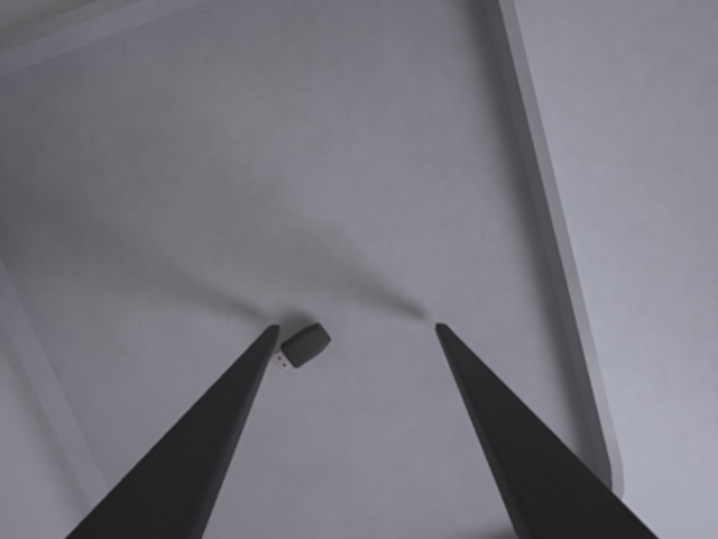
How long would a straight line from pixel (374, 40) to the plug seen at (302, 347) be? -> around 12.6 cm
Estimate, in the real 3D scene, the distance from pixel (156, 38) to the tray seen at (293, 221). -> around 8.8 cm
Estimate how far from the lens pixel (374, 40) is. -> around 12.5 cm
